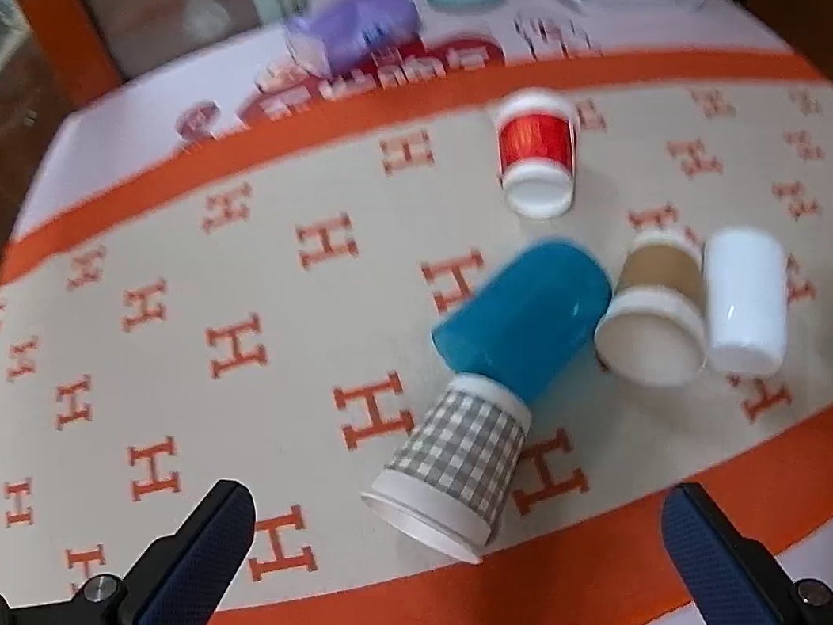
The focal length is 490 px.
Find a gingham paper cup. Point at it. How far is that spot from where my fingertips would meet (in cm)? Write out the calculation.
Where the fingertips would meet: pixel (451, 475), depth ≈ 13.1 cm
Gingham paper cup: pixel (443, 489), depth ≈ 22.1 cm
Ahead = object depth − fingertip depth = 22.1 − 13.1 = 9.0 cm
Right of the fingertips ≈ -0.4 cm
Down from the fingertips ≈ 3.1 cm
Total distance = √(ahead² + right² + down²) = √(9.0² + (-0.4)² + 3.1²) = 9.5 cm
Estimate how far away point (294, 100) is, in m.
0.464
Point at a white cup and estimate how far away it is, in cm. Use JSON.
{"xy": [747, 267], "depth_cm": 27.7}
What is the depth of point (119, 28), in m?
0.483
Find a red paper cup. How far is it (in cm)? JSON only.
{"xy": [535, 123], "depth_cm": 33.3}
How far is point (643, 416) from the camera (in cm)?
29.5
